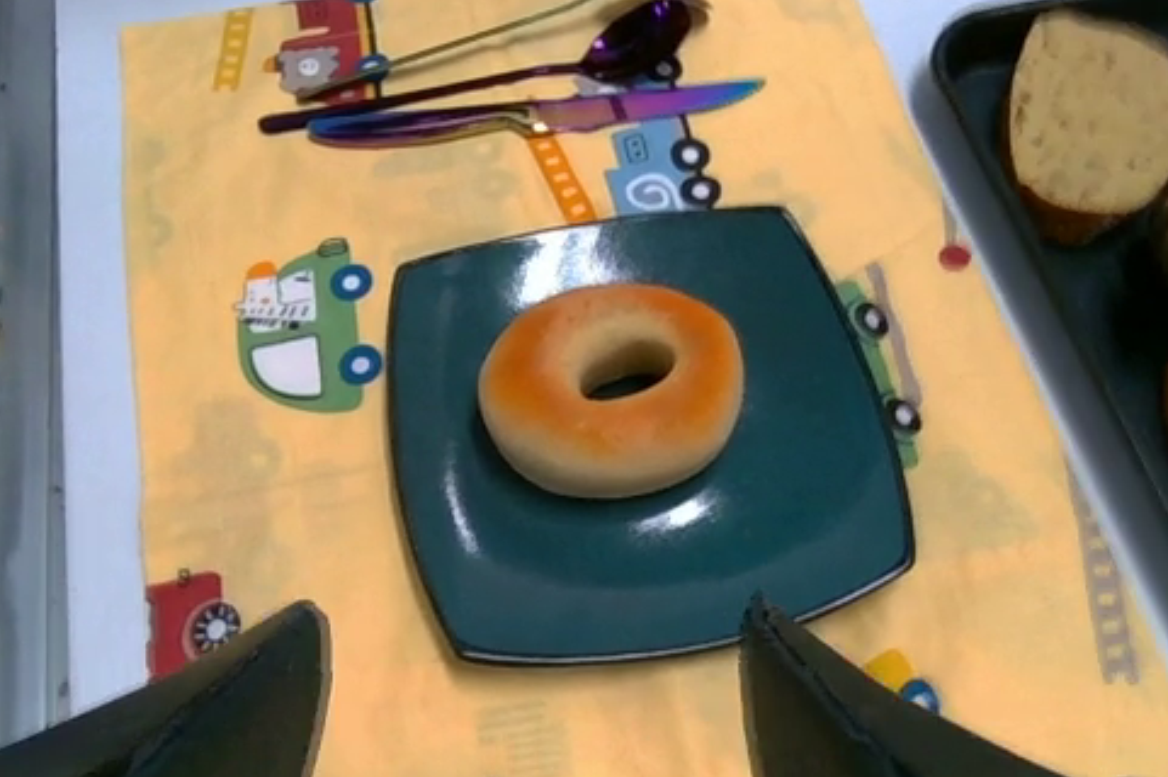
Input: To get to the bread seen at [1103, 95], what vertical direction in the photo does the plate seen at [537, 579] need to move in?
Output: Up
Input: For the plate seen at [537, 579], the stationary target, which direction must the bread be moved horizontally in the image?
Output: Left
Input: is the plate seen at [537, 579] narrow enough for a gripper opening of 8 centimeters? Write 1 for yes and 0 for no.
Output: 0
